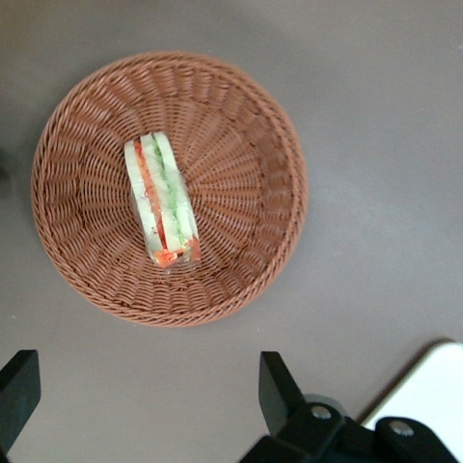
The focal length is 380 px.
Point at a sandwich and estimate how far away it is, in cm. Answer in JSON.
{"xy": [163, 203], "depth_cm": 35.4}
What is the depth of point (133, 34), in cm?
41.5
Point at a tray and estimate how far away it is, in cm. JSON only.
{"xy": [447, 395], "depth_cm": 49.1}
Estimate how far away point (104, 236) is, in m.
0.451
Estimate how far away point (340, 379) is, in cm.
49.5
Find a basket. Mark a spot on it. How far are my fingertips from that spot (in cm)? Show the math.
Where the fingertips would meet: pixel (152, 356), depth ≈ 16.3 cm
Basket: pixel (245, 174), depth ≈ 43.2 cm
Ahead = object depth - fingertip depth = 43.2 - 16.3 = 26.9 cm
Right of the fingertips ≈ 8.7 cm
Down from the fingertips ≈ -12.4 cm
Total distance = sqrt(ahead^2 + right^2 + down^2) = sqrt(26.9^2 + 8.7^2 + (-12.4)^2) = 30.9 cm
